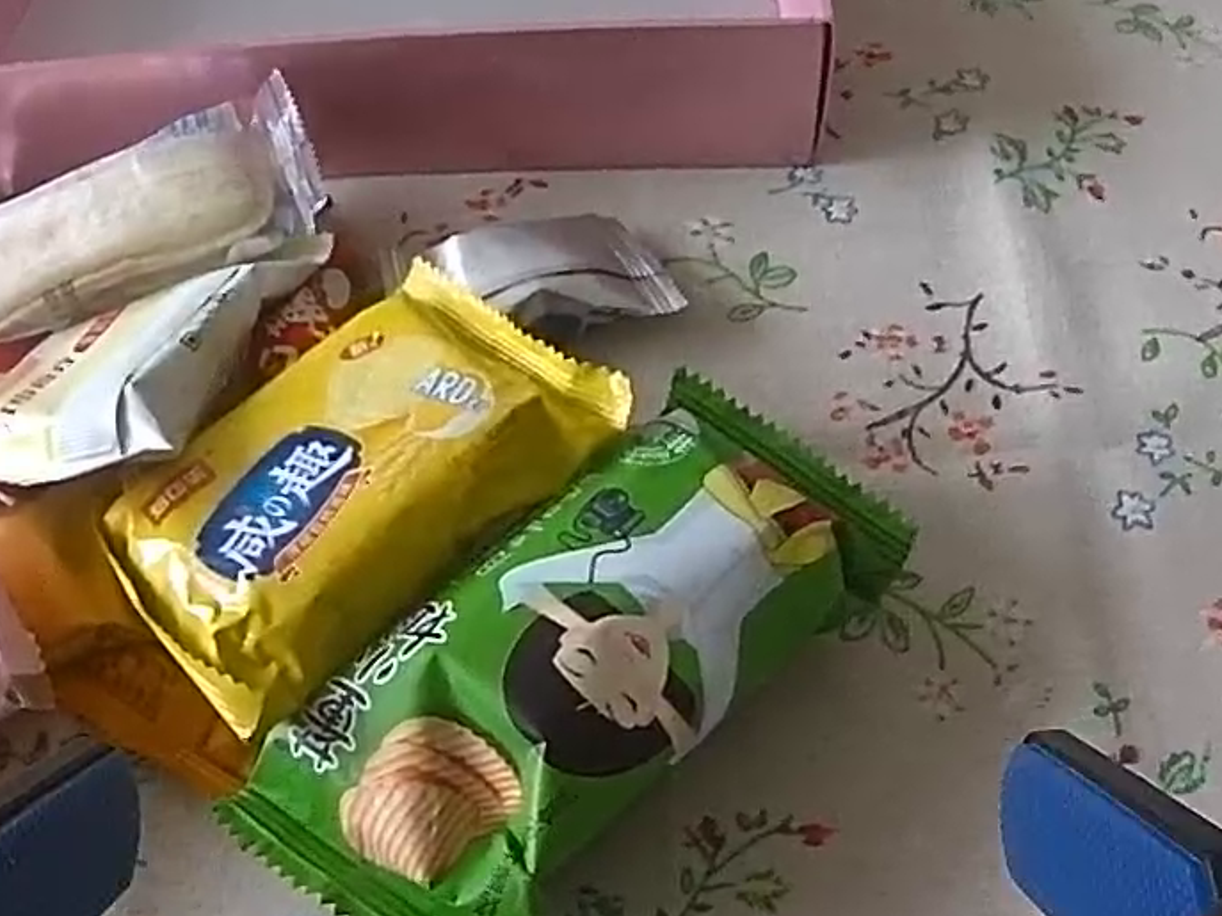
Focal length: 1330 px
In reality, the green crisp packet at (516, 712) is 5 cm wide.
The overall length of the yellow packet at (427, 424) works out to 8 cm.
A straight line from the yellow packet at (427, 424) to the green crisp packet at (516, 712) would be 5 cm long.
